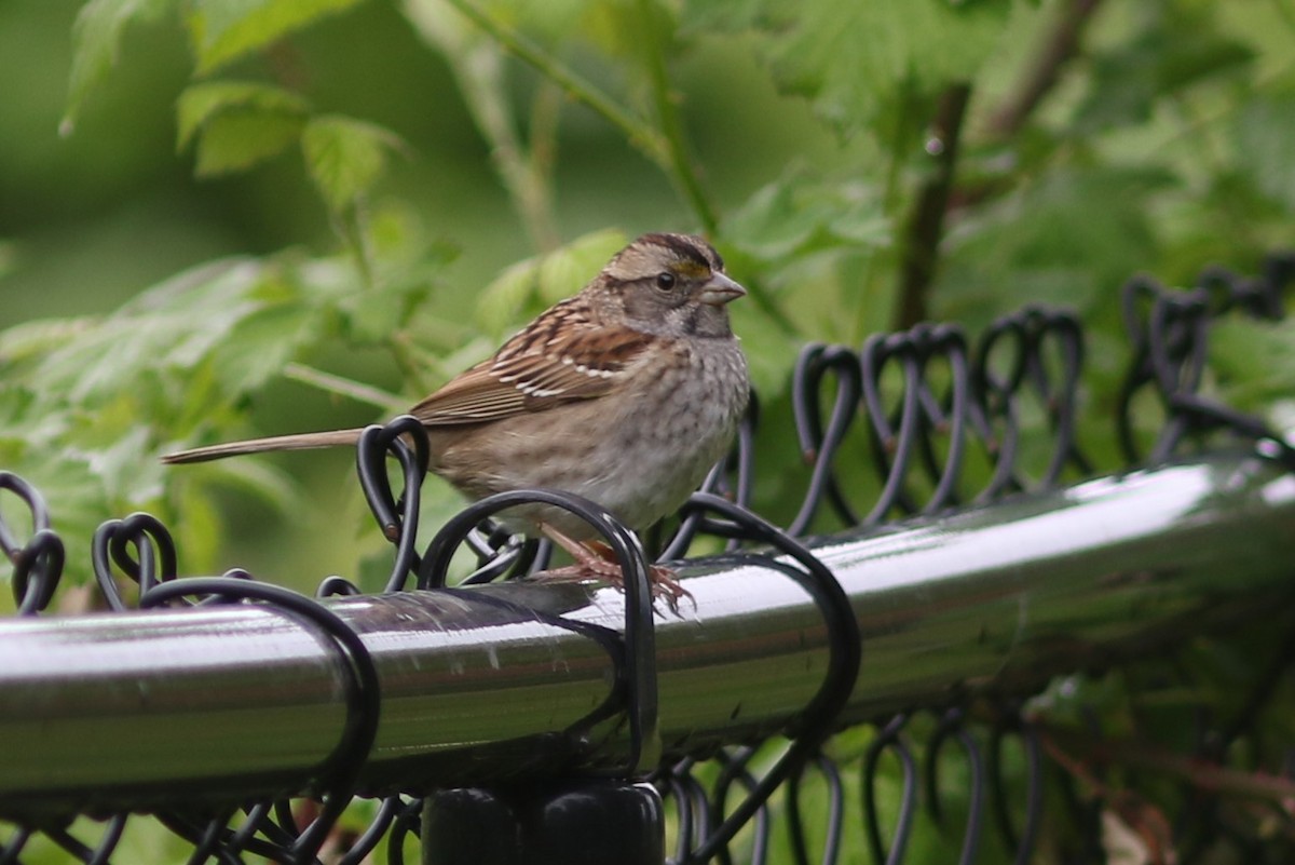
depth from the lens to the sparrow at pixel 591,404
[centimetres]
68.5 cm
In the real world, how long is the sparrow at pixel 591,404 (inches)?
6.0 in
